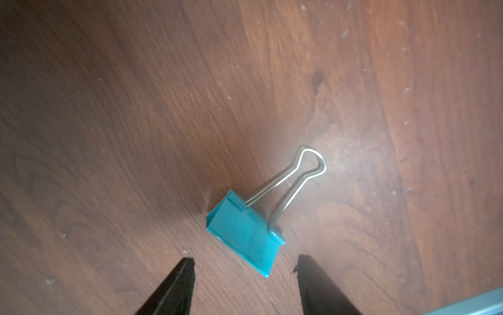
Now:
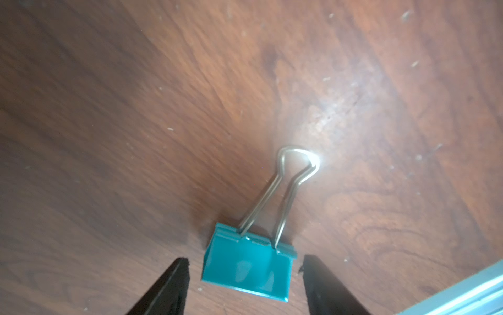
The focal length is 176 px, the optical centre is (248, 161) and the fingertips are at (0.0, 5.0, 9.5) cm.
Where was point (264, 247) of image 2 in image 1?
[261, 225]
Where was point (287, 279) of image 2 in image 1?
[271, 259]
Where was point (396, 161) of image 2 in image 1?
[378, 190]
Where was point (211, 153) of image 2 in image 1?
[250, 129]
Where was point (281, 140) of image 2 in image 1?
[305, 140]
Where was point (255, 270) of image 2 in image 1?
[249, 240]
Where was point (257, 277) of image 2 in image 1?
[249, 247]
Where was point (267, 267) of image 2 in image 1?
[259, 243]
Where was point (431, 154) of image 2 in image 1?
[402, 194]
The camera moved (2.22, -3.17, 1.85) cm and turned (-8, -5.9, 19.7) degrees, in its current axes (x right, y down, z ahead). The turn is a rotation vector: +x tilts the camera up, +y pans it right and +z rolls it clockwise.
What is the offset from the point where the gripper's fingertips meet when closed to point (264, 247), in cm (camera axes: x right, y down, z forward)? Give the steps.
Match in image 1: (261, 225)
Lens distortion: small
With the camera's turn undone = (261, 225) rotated by (8, 5.9, -19.7) degrees = (295, 189)
Disparity in y = 189 - 247 = -58 px
Pixels from centre = 189 - 161 = 28 px
Depth = (focal length × move down - pixels from centre × move ahead) / disparity = (176 × (-3.17) - 28 × 1.85) / (-58) = (-557.92 - 51.8) / (-58) = -609.72 / (-58) = 10.5 cm
Right of the camera ≈ 1.0 cm
Down from the camera ≈ 4.8 cm
Offset = (right, down, depth) - fingertips = (1.0, 4.8, 10.5) - (0.0, 5.0, 9.5) = (1.0, -0.2, 1.0) cm
Is that point where the fingertips would close? maybe
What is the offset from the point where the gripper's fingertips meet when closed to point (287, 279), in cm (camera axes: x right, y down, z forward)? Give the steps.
Match in image 1: (271, 259)
Lens distortion: small
With the camera's turn undone = (271, 259) rotated by (8, 5.9, -19.7) degrees = (314, 216)
Disparity in y = 216 - 279 = -63 px
Pixels from centre = 216 - 161 = 55 px
Depth = (focal length × move down - pixels from centre × move ahead) / disparity = (176 × (-3.17) - 55 × 1.85) / (-63) = (-557.92 - 101.75) / (-63) = -659.67 / (-63) = 10.5 cm
Right of the camera ≈ 2.3 cm
Down from the camera ≈ 6.6 cm
Offset = (right, down, depth) - fingertips = (2.3, 6.6, 10.5) - (0.0, 5.0, 9.5) = (2.3, 1.6, 1.0) cm
Is that point where the fingertips would close? no
